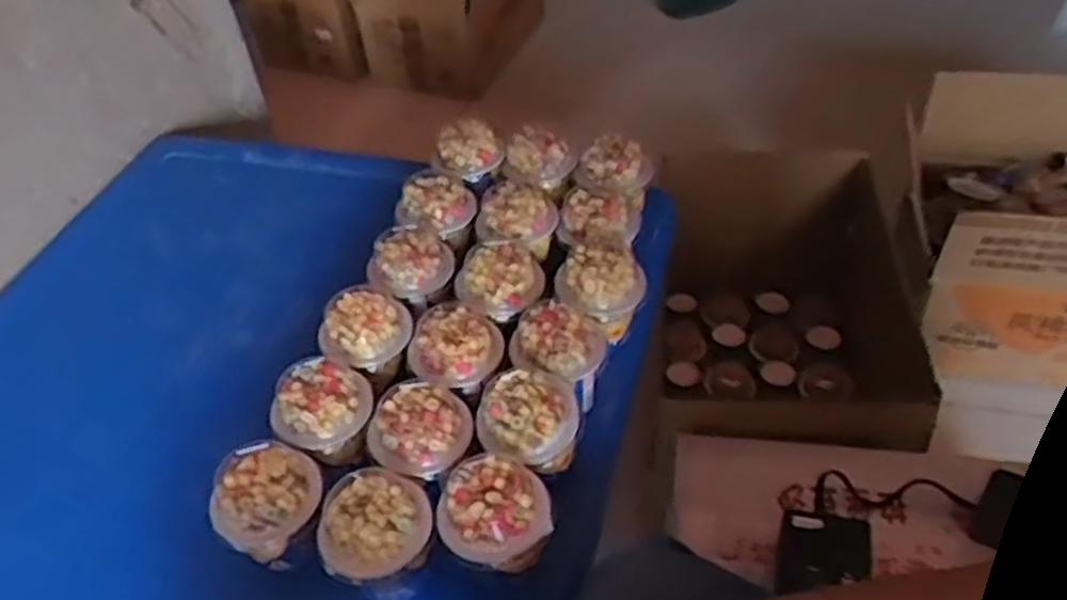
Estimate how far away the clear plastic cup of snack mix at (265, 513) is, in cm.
55.3
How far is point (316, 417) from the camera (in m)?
0.57
